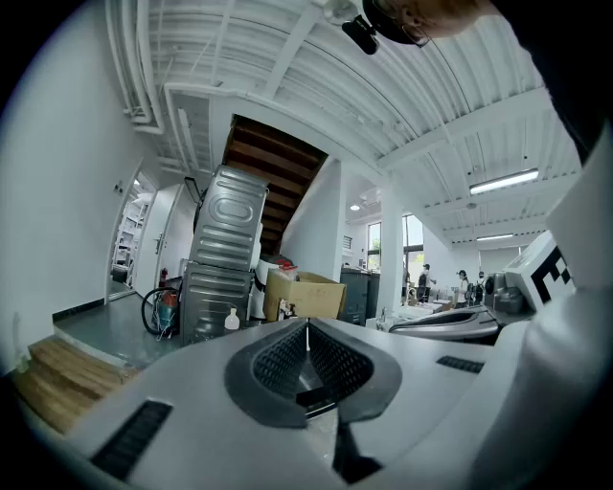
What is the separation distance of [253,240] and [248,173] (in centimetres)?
60.2

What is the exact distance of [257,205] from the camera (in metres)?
1.17

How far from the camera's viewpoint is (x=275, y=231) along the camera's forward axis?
274.7 cm

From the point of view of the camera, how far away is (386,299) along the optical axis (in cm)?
166.6

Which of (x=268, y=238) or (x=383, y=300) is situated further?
(x=268, y=238)

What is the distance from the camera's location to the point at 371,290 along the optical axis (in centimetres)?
185.5

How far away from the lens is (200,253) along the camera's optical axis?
92.5 centimetres

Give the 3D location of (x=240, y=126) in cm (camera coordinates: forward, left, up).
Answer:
(131.8, 76.8, 139.6)

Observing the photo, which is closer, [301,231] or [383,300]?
[383,300]

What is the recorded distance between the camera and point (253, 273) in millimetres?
1113

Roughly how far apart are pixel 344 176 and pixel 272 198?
1108 millimetres

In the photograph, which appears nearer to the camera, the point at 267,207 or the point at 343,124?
the point at 343,124

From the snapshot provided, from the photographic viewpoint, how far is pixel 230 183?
1.07 m

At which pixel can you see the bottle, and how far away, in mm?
(232, 319), 668 mm

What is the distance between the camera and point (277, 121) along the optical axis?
3.981ft

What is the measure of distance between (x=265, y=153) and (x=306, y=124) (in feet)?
2.24

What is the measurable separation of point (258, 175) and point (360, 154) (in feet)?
4.52

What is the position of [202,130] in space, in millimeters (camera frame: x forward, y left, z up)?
(1415, 1437, 1598)
